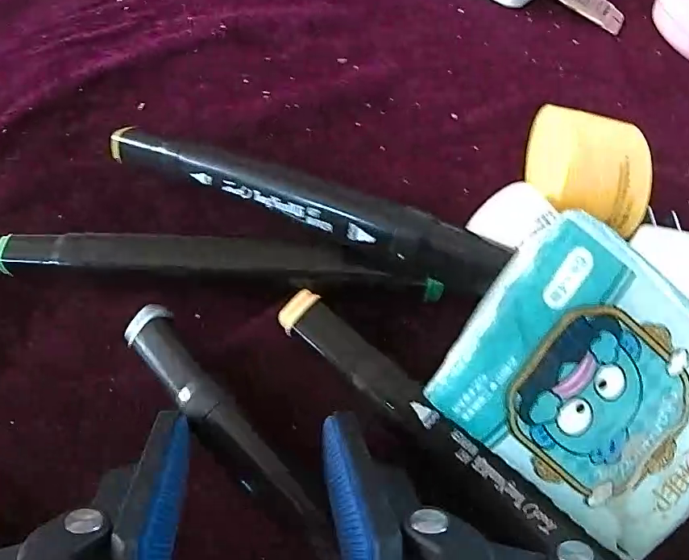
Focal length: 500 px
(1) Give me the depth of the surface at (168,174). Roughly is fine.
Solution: 15 centimeters
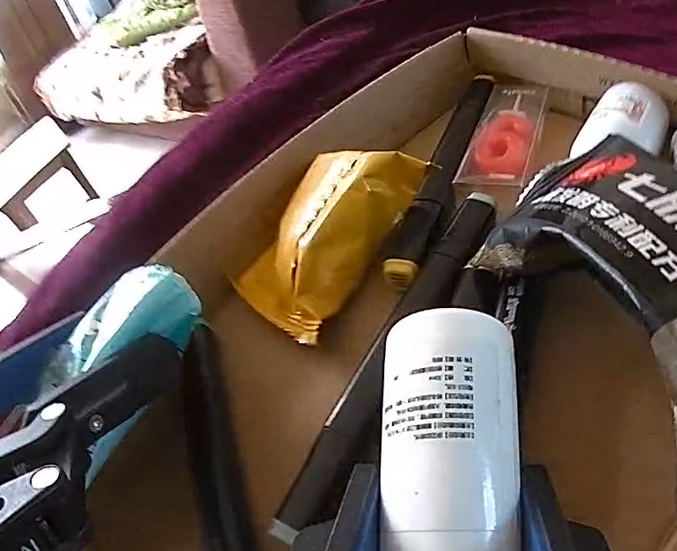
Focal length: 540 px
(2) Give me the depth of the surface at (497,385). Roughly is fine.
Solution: 10 centimeters
